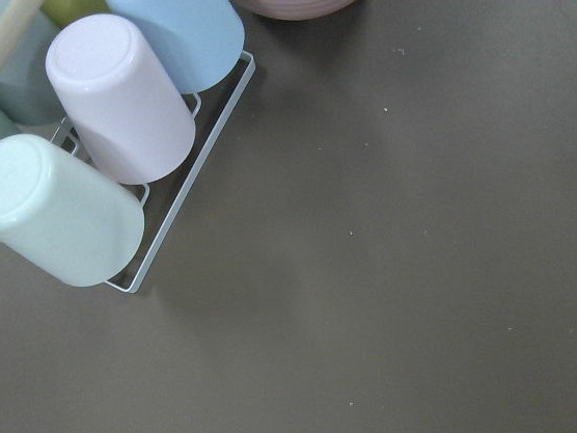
* **the upturned cups width:** 6.4 centimetres.
* **the upturned cups z distance from camera:** 27.1 centimetres.
